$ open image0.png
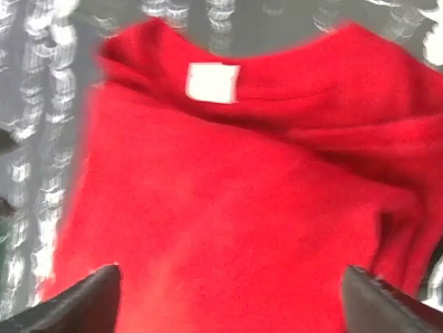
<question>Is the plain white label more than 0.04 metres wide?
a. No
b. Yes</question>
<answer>a</answer>
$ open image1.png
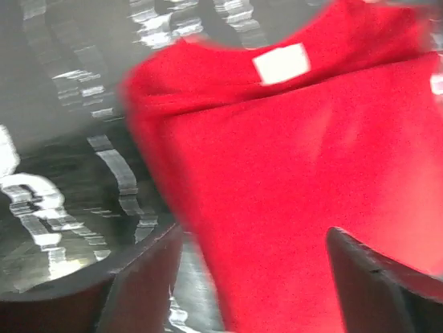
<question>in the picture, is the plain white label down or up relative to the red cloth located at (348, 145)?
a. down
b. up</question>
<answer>b</answer>
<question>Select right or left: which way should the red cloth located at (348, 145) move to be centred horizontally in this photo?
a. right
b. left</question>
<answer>b</answer>
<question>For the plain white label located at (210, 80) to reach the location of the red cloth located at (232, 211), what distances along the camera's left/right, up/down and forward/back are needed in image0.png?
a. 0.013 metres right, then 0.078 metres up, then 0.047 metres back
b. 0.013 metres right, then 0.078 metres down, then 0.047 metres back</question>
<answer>b</answer>
